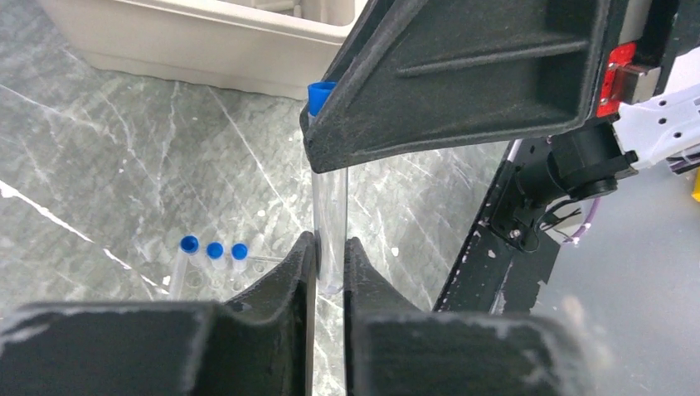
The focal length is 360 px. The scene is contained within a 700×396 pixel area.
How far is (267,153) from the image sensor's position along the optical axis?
16.20 inches

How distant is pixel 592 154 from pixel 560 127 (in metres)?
0.343

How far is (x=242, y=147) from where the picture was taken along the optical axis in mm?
405

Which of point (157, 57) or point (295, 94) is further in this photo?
point (295, 94)

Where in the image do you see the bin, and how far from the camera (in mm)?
(189, 45), 329 mm

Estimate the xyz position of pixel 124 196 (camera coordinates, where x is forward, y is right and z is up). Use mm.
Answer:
(351, -223, 1)

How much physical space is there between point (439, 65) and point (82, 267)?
14.35 inches

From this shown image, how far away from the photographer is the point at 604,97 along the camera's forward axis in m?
0.103

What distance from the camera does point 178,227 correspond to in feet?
1.174

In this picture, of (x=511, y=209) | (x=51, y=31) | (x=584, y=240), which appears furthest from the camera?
(x=584, y=240)

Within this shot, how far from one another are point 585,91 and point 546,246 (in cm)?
45.2

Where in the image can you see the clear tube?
(330,206)

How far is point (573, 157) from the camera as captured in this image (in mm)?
400

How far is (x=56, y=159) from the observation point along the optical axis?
34.3 cm

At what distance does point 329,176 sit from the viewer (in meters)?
0.117

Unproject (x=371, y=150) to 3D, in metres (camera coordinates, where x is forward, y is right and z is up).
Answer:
(0.107, 0.006, 0.014)

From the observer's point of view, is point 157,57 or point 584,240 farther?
point 584,240

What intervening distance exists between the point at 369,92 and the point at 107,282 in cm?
33.9

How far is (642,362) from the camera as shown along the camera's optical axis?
0.482 metres
